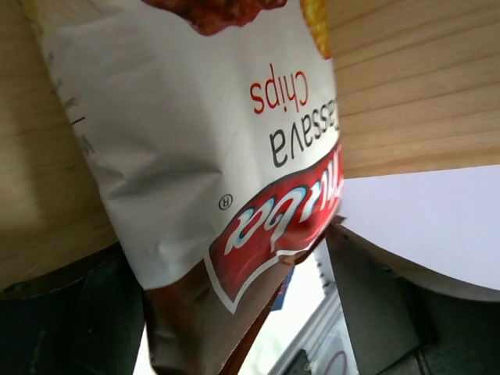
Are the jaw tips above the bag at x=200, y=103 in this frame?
no

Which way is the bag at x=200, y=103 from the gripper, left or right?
left

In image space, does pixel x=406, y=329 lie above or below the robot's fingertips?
below

